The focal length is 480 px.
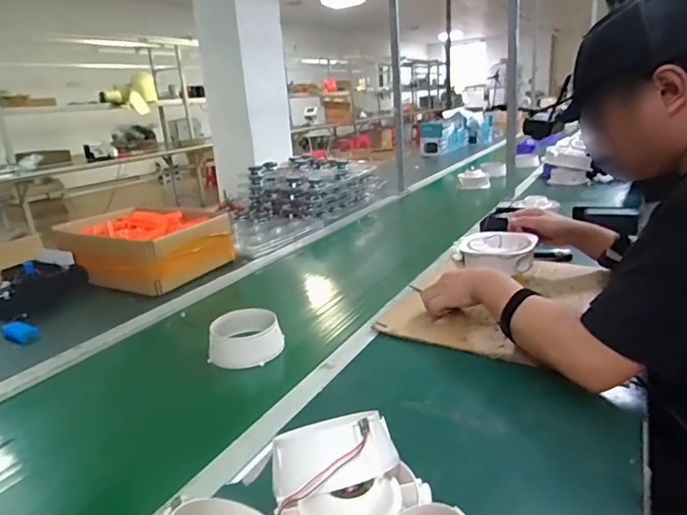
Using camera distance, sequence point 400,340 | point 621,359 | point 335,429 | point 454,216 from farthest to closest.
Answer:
1. point 454,216
2. point 400,340
3. point 621,359
4. point 335,429

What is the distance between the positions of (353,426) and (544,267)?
0.743 m

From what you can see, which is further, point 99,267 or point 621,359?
point 99,267

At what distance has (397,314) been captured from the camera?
86.4cm

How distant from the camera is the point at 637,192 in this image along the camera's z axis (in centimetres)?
156.8

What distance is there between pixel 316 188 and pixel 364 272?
47.8 cm

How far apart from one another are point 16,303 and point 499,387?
974mm

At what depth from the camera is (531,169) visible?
218.8 centimetres

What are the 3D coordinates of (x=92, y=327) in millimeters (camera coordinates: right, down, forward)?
(-526, 147, 1007)

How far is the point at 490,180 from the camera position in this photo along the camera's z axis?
77.19 inches

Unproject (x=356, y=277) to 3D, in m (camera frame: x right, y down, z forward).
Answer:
(0.053, 0.079, 1.913)

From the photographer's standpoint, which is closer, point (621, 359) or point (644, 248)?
point (621, 359)

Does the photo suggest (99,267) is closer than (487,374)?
No

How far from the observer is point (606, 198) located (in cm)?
162.7

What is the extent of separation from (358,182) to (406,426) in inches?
50.91

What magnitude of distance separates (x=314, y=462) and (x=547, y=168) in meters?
1.848

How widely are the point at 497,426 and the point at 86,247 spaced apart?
3.076ft

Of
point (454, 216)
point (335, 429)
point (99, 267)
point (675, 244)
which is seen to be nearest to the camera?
point (335, 429)

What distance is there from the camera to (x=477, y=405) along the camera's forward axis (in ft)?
1.997

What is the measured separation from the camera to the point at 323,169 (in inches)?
65.25

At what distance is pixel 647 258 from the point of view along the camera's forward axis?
0.682 metres

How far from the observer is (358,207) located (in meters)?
1.790

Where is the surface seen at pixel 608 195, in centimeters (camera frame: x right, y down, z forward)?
(90.1, -21.1, 163.0)
